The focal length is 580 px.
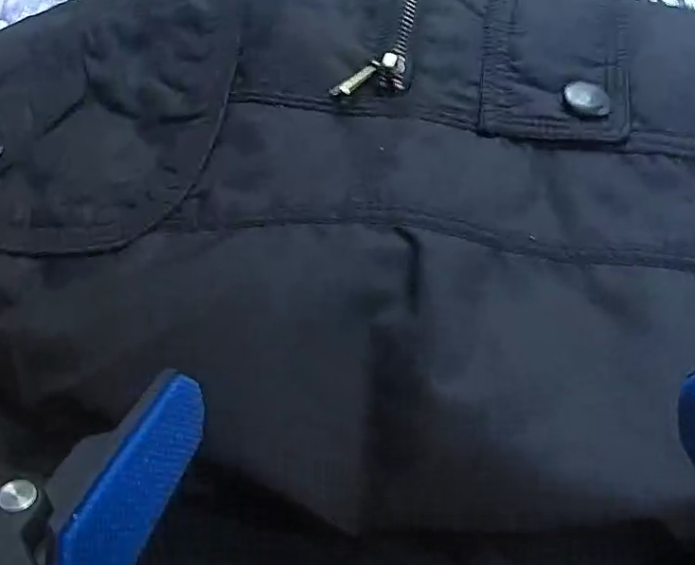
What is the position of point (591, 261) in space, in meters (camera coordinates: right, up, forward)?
(0.069, 0.005, 0.154)

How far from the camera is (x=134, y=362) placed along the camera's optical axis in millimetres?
154

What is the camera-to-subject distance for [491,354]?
144 mm

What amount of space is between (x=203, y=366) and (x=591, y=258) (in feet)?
0.37

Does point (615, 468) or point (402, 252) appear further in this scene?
point (402, 252)

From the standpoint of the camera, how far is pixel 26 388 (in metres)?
0.17

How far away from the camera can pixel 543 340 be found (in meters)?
0.14

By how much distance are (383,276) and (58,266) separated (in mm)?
113

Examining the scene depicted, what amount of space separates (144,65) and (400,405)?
18.5 centimetres

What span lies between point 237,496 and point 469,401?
0.225 feet

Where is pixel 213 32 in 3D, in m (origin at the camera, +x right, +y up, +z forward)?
(-0.060, 0.104, 0.228)

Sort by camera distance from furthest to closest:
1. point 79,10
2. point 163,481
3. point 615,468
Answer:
point 79,10 > point 615,468 > point 163,481

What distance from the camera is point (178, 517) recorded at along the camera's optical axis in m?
0.17

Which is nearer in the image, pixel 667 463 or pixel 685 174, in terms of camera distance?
pixel 667 463

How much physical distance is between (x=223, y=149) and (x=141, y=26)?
0.10 metres

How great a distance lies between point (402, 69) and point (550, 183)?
0.07 meters

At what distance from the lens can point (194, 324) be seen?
15.6 cm

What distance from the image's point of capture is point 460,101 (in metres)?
0.19

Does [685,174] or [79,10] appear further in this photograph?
[79,10]

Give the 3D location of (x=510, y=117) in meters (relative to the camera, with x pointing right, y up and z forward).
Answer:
(0.054, 0.055, 0.183)

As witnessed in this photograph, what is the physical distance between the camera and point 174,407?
110 mm

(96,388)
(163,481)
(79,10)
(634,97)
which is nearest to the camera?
(163,481)

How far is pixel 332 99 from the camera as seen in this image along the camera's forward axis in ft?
0.64
